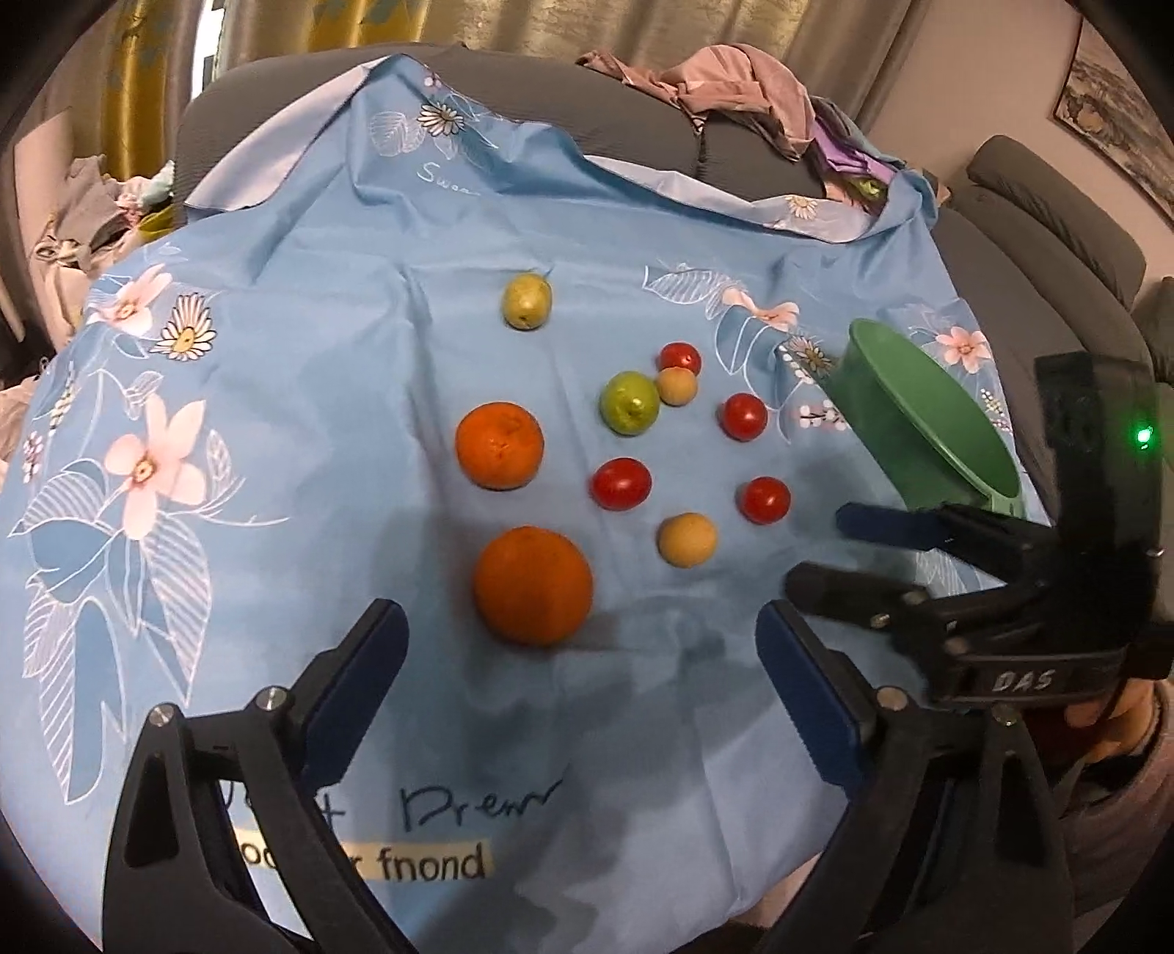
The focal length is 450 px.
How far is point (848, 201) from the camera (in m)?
0.629
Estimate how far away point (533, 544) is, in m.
0.159
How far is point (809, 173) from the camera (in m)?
0.604
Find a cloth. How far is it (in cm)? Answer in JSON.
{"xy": [246, 422], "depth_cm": 18.4}
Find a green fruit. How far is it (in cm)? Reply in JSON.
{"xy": [629, 402], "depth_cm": 24.1}
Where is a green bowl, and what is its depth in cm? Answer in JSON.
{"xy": [915, 419], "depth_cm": 22.5}
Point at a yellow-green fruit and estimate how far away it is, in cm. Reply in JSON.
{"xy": [527, 299], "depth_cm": 27.9}
